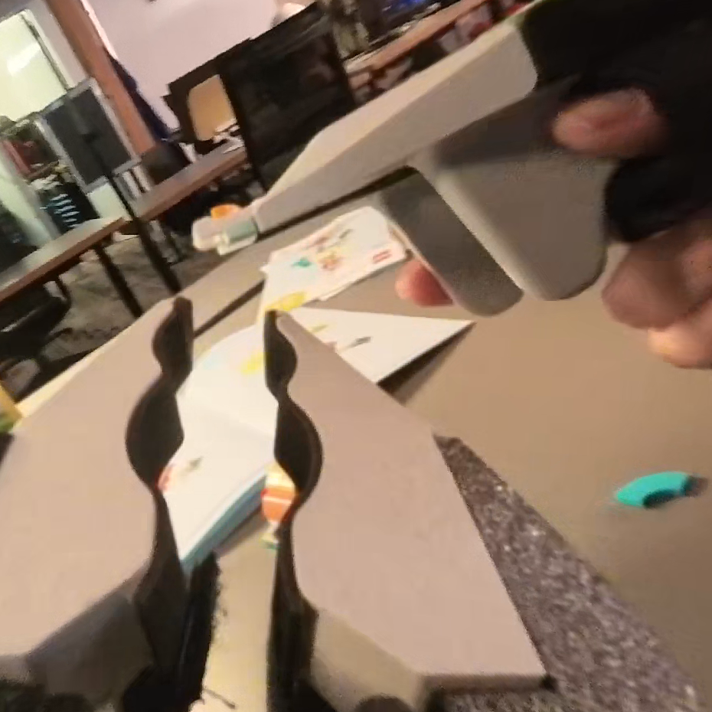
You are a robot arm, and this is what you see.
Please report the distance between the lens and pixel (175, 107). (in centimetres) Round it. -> About 254 centimetres
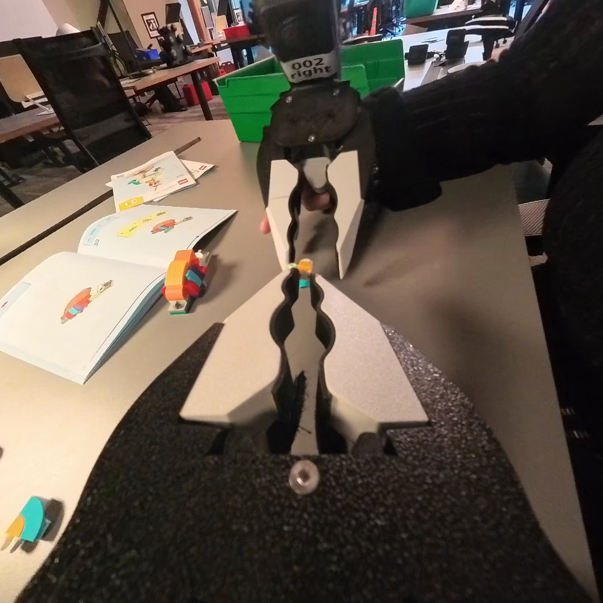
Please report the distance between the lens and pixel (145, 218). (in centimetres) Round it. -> About 33 centimetres
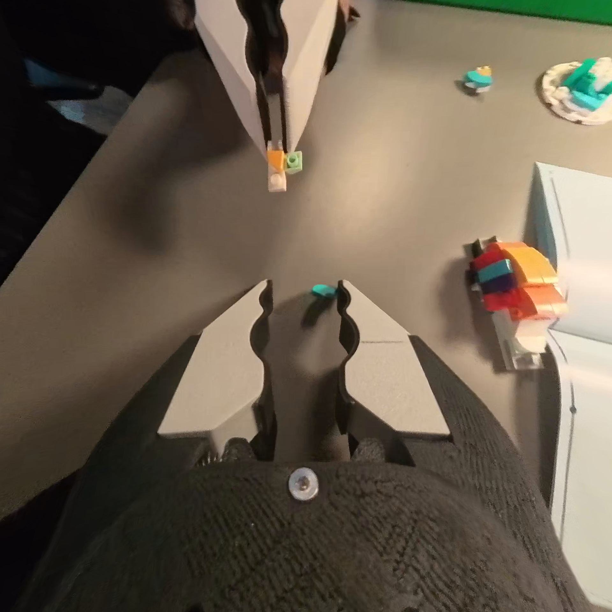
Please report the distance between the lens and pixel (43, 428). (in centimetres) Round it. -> About 13 centimetres
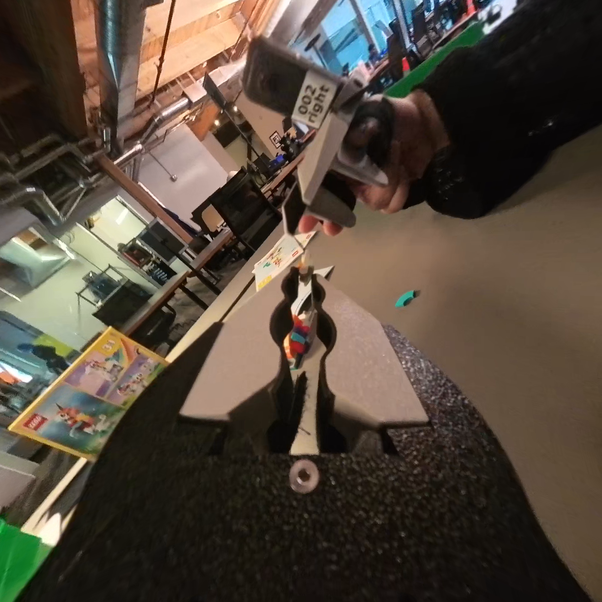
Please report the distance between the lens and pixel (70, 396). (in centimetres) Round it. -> About 42 centimetres
